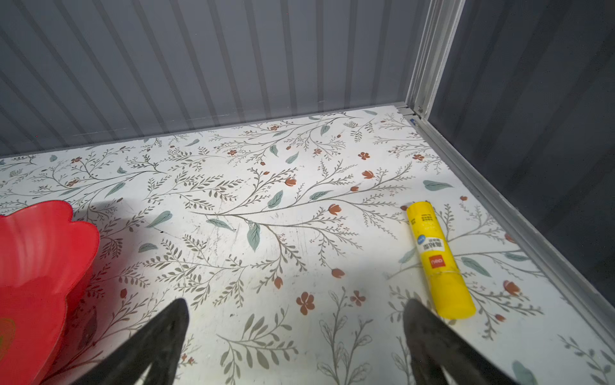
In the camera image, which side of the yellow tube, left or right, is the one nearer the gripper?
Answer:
left
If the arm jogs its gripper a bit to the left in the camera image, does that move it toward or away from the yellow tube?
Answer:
away from
